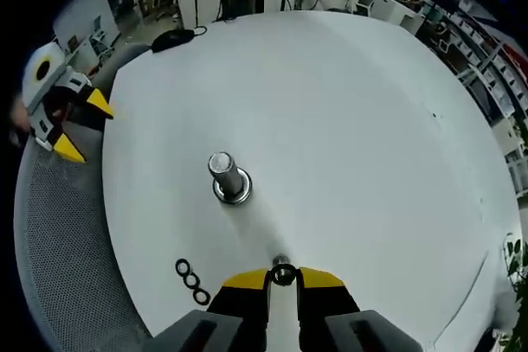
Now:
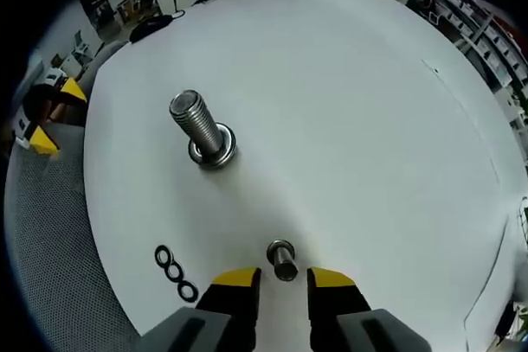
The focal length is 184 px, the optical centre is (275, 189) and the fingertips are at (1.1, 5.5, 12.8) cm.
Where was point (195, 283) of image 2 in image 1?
[208, 291]
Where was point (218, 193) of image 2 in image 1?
[234, 224]
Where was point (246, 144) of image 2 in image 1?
[258, 180]
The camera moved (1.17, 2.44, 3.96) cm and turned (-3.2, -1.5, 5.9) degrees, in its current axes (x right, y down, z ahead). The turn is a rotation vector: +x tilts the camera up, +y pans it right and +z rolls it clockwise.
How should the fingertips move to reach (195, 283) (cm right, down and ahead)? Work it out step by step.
Match in image 1: (208, 291)
Lens distortion: too large to triangulate
Estimated depth ≈ 12.1 cm
Right of the camera ≈ -6.3 cm
Down from the camera ≈ 7.4 cm
Offset = (right, down, depth) - fingertips = (-6.3, 7.4, 12.1) - (1.1, 5.5, 12.8) = (-7.4, 1.9, -0.7) cm
If I closed now, would that point be between the fingertips? no
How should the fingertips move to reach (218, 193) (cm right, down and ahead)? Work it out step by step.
Match in image 1: (234, 224)
Lens distortion: small
Corrected for the turn = (234, 224) rotated by (3.2, 1.5, -5.9) degrees = (243, 217)
Disparity in x = 243 - 218 = 25 px
Pixels from centre = 243 - 275 = -32 px
Depth = (focal length * move right - pixels from centre * move ahead) / disparity = (184 * 1.17 - (-32) * 3.96) / 25 = (215.28 - (-126.72)) / 25 = 342 / 25 = 13.7 cm
Right of the camera ≈ -4.4 cm
Down from the camera ≈ 0.3 cm
Offset = (right, down, depth) - fingertips = (-4.4, 0.3, 13.7) - (1.1, 5.5, 12.8) = (-5.5, -5.2, 0.9) cm
If I closed now, would that point be between the fingertips? no
